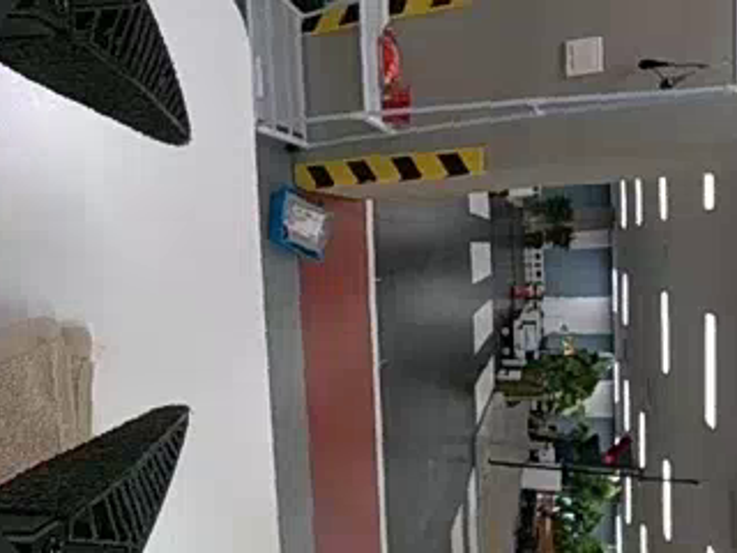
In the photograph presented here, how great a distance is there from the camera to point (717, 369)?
5.158m

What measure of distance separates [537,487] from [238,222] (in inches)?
493.80

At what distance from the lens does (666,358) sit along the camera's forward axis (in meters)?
7.443

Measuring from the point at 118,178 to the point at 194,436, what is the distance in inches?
7.41

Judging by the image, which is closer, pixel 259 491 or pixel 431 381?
pixel 259 491

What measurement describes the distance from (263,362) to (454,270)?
5147 millimetres

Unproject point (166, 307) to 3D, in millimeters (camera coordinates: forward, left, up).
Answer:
(346, 137, -21)

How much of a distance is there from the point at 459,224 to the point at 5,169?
18.529 ft

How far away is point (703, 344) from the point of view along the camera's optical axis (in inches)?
222.06

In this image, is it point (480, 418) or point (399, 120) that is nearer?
point (399, 120)

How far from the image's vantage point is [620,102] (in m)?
1.610

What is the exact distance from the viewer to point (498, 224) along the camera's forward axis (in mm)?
9512

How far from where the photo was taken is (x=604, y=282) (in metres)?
12.694

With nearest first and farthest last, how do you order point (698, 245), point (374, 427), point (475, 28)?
point (475, 28)
point (374, 427)
point (698, 245)

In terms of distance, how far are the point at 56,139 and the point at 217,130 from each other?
138 millimetres

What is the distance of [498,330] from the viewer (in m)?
9.157

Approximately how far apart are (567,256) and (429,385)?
32.430 feet

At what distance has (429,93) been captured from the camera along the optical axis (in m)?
1.894

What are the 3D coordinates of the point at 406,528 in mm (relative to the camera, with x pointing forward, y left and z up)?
(3603, -279, -1830)

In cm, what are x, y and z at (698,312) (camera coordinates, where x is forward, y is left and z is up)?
(581.2, -398.8, -43.1)

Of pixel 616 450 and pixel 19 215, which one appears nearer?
pixel 19 215

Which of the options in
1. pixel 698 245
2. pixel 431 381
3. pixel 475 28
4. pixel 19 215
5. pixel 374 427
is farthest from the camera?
pixel 698 245

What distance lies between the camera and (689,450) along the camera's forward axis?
20.678 ft
